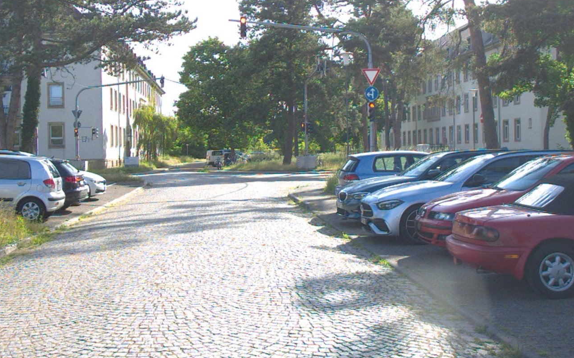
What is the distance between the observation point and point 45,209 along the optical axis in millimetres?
16469

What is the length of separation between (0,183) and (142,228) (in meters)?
3.88

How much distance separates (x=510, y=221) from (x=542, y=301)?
2.80 feet

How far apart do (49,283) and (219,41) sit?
2663 inches

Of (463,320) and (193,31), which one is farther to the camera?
(193,31)

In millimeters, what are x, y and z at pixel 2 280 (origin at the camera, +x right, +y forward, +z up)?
(-3685, 9220, -1255)

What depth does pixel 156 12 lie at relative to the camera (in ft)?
120

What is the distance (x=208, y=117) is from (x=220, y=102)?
2980mm

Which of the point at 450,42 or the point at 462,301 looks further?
the point at 450,42

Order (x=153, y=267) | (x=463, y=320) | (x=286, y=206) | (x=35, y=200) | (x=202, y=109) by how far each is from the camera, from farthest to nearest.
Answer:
(x=202, y=109), (x=286, y=206), (x=35, y=200), (x=153, y=267), (x=463, y=320)

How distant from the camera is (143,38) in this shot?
110 ft

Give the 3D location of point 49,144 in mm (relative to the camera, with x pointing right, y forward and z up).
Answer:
(-21389, 63941, 2988)

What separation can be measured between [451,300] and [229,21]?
26254 millimetres

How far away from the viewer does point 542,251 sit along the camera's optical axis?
308 inches

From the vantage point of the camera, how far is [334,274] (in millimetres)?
9390

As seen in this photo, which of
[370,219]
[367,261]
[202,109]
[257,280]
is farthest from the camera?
[202,109]

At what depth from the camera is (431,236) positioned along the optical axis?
429 inches

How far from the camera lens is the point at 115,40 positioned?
3510 cm

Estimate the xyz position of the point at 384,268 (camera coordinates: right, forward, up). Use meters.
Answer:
(1.34, 10.15, -1.18)

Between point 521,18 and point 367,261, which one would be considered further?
point 521,18

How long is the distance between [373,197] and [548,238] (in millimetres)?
5065

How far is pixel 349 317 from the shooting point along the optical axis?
702 cm

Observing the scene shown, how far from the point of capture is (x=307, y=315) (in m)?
6.98
